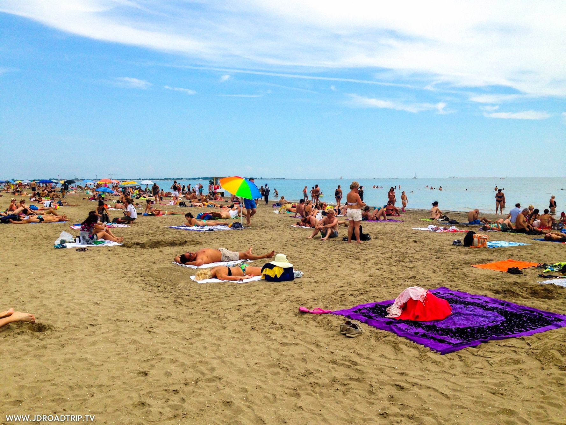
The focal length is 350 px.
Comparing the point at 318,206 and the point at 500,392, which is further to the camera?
the point at 318,206

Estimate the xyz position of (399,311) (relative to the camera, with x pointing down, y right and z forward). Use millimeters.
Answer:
(1346, 1585, 4785)

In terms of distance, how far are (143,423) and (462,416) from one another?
251 cm

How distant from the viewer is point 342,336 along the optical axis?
169 inches

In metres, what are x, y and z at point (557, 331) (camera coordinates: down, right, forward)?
(1.42, 3.30, 4.21)

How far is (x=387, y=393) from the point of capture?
10.3 feet

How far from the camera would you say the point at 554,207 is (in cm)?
1723

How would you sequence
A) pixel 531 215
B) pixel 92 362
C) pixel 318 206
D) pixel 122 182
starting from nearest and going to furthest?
pixel 92 362, pixel 531 215, pixel 318 206, pixel 122 182

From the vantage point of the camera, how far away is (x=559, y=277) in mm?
6582

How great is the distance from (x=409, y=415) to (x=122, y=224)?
1355 centimetres

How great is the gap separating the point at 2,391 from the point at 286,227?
1197 centimetres

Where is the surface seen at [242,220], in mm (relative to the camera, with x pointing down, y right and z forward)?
(379, -1910, 16703)

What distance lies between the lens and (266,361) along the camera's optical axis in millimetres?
3736

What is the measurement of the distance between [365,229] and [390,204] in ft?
24.7

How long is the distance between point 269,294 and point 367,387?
2917 mm

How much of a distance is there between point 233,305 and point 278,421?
2.80m

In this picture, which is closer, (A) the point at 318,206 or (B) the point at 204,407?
(B) the point at 204,407

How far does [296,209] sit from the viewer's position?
1847 centimetres

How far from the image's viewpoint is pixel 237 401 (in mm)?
3045

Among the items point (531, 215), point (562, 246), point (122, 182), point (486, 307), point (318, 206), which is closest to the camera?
point (486, 307)

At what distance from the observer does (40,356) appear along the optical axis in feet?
12.1

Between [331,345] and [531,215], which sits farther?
[531,215]

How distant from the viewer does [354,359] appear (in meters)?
3.76
